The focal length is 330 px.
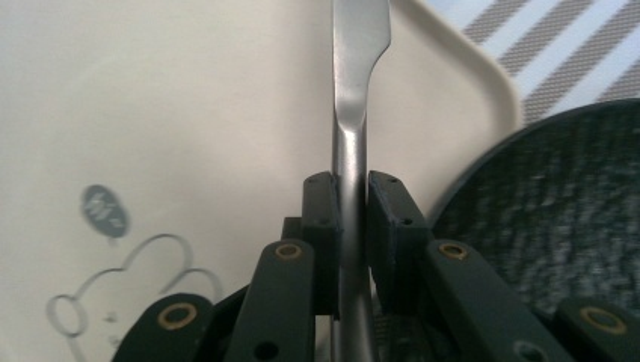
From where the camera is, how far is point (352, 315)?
88mm

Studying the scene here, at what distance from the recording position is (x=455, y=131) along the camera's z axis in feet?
0.506

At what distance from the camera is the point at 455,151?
0.152 metres

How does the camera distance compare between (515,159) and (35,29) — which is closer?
(515,159)

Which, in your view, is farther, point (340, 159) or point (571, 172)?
point (571, 172)

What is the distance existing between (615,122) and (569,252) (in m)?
0.055

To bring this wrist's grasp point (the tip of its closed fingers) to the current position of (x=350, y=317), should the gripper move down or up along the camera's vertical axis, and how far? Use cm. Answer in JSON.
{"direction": "down", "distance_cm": 3.0}

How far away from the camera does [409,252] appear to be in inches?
2.97

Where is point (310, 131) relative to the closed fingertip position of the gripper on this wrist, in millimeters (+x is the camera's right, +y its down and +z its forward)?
(-13, -30, 49)

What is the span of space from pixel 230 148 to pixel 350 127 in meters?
0.083

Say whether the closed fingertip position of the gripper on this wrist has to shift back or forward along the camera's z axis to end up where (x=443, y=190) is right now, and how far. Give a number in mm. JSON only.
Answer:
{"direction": "forward", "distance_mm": 37}

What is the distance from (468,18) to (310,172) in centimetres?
11.3

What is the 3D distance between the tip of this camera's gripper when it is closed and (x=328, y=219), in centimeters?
3.4

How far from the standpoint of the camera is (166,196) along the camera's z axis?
16.1cm

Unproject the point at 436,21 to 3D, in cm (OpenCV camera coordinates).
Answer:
(5.7, -7.7, 15.8)

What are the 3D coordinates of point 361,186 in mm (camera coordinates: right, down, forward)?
(13, 2, 99)

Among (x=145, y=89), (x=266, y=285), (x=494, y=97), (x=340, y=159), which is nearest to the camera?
(x=266, y=285)

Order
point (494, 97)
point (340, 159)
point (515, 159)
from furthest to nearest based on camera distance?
point (494, 97), point (515, 159), point (340, 159)

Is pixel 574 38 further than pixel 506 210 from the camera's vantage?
Yes

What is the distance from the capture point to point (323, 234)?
76 mm

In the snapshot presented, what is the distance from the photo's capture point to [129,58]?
0.583ft

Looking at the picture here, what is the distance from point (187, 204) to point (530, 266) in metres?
0.153

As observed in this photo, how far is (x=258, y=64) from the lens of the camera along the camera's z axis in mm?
170

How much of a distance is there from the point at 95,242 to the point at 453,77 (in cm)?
19.2

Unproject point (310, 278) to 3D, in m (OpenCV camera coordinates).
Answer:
(-0.002, 0.019, 0.062)

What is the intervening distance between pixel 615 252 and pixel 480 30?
0.116 m

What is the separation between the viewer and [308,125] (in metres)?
0.162
